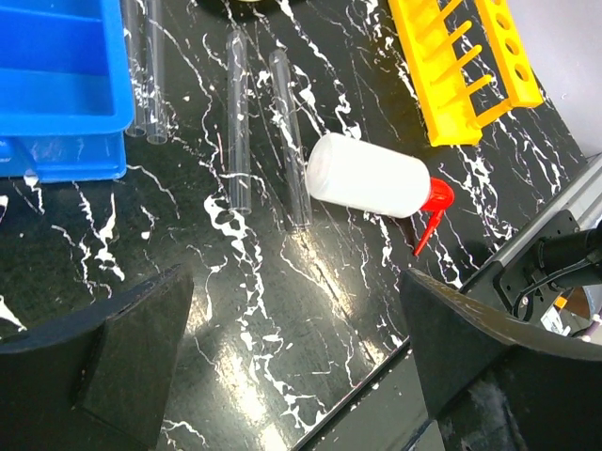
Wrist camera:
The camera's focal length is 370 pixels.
Is the blue bin near (x=66, y=89) found to the left or right of the bottle in this wrist-cam image? left
To land on the blue bin near (x=66, y=89), should the bottle move up or down on screen? up
